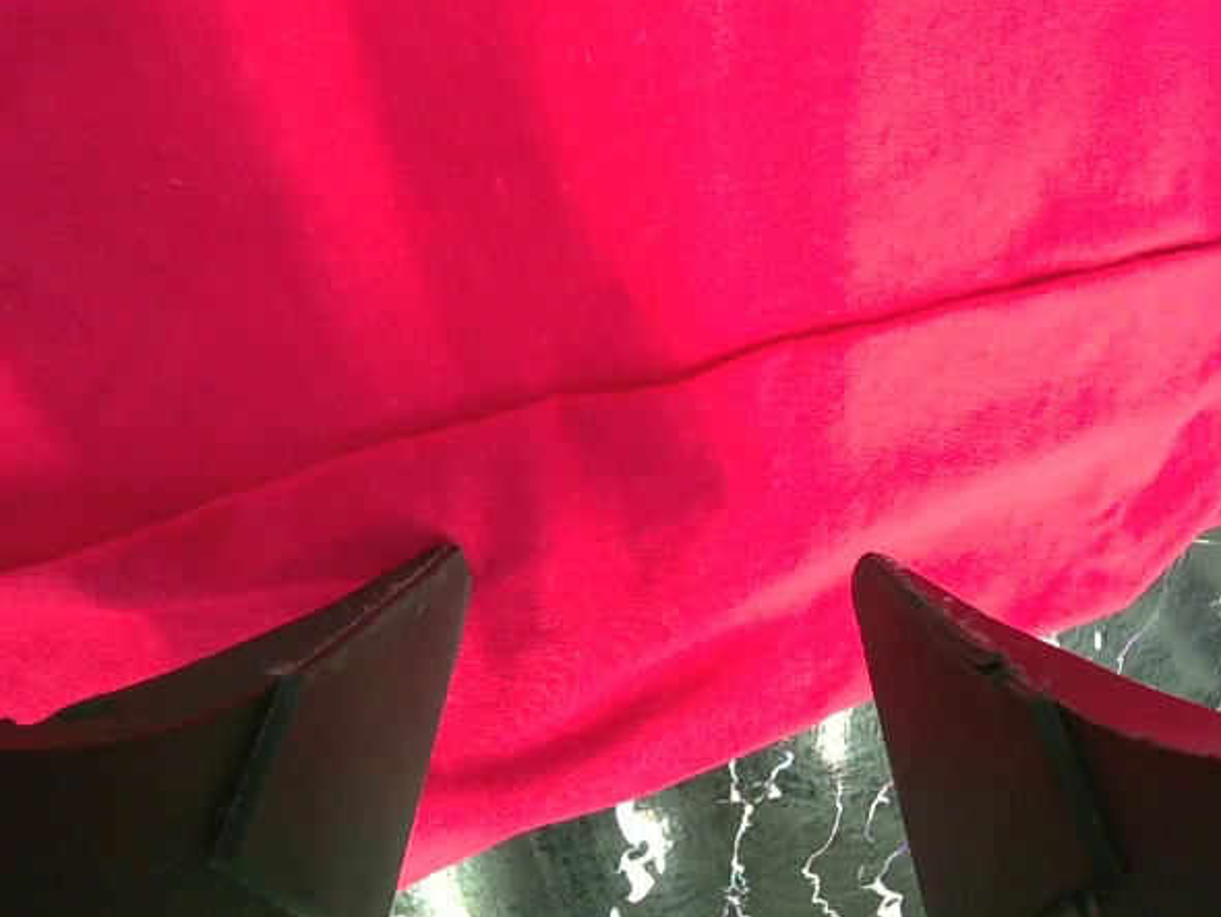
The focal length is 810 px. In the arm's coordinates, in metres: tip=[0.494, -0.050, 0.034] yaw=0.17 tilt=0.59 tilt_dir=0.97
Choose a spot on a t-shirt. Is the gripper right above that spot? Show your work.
T-shirt: pixel (621, 212)
Spot straight below the gripper: (632, 543)
Error right in the image ≈ 0.000 m
Error up in the image ≈ 0.062 m
Image right, in the arm's axes = (cos(yaw), sin(yaw)) = (cos(0.17), sin(0.17)) = (0.986, 0.169)
Image up, in the arm's axes = (-sin(yaw), cos(yaw)) = (-0.169, 0.986)
Move = error right · image right + error up · image up = 0.000 · (0.986, 0.169) + 0.062 · (-0.169, 0.986) = (-0.010, 0.061) m
Target = tip + move = (0.494, -0.050) + (-0.010, 0.061) = (0.484, 0.011) m
Length of the move = √((-0.010)² + 0.061²) = 0.062 m
Lined up (within 0.02 m)? 0.062 ≥ 0.02, so no
